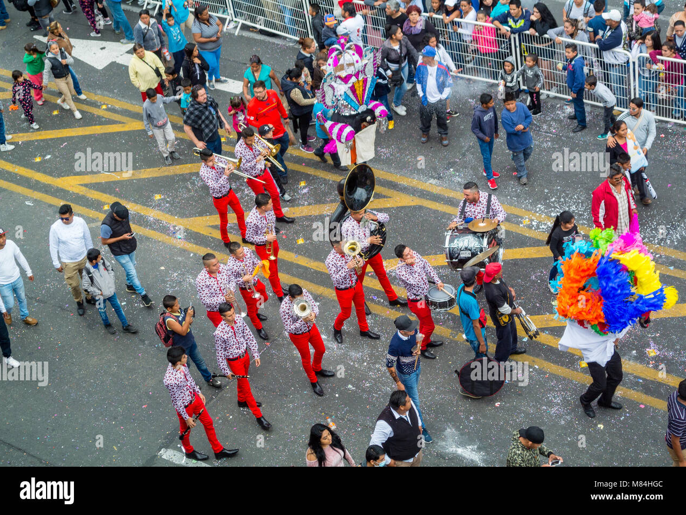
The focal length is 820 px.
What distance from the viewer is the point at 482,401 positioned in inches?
380

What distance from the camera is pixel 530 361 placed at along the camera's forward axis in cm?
1006

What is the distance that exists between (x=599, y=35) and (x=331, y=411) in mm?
7955

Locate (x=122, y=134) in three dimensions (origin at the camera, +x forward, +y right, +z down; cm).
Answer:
(1447, -389, -217)

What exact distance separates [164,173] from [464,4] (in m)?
5.99

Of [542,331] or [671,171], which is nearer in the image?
[542,331]

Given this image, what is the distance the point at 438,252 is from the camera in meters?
11.7

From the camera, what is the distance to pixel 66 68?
47.8 ft

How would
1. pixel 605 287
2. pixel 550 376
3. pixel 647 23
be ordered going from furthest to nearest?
1. pixel 647 23
2. pixel 550 376
3. pixel 605 287

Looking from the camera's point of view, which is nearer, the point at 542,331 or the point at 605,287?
the point at 605,287

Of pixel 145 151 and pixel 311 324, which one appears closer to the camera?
pixel 311 324

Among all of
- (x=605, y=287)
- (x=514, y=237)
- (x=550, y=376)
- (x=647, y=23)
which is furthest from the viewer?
(x=647, y=23)

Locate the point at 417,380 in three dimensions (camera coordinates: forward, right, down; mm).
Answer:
(9174, 830, 1375)

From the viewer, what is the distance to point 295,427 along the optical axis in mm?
9616

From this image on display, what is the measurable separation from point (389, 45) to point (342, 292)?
17.6 feet

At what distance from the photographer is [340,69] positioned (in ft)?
40.0

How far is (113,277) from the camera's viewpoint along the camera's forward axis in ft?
34.8

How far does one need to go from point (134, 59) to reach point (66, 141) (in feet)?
6.43

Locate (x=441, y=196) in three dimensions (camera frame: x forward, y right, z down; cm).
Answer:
(1254, 151, -93)

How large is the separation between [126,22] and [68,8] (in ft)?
7.00

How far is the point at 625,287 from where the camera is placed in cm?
829

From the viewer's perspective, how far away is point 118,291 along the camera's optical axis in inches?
459

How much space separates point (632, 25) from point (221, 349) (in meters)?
9.87
